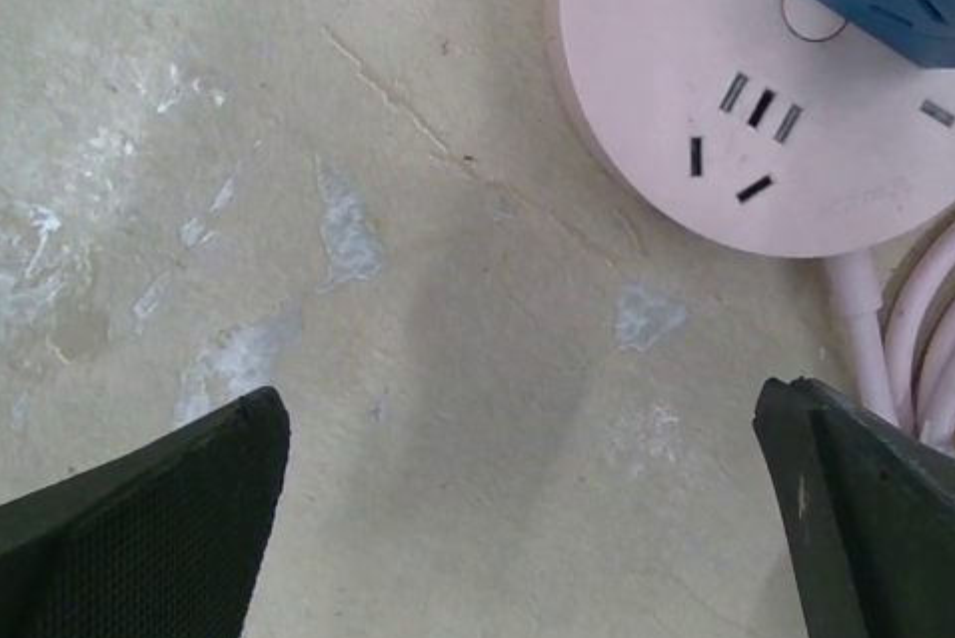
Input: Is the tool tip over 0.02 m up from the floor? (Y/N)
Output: Y
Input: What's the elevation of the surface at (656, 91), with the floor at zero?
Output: approx. 0.029 m
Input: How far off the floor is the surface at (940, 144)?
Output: approx. 0.029 m
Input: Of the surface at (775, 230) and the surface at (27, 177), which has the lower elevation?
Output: the surface at (27, 177)
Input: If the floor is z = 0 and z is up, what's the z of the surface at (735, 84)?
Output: approx. 0.029 m
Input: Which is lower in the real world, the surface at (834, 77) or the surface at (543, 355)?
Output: the surface at (543, 355)
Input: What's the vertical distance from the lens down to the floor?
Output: approx. 0.193 m
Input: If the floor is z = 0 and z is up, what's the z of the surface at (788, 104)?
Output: approx. 0.029 m
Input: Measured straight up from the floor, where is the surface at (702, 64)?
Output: approx. 0.029 m
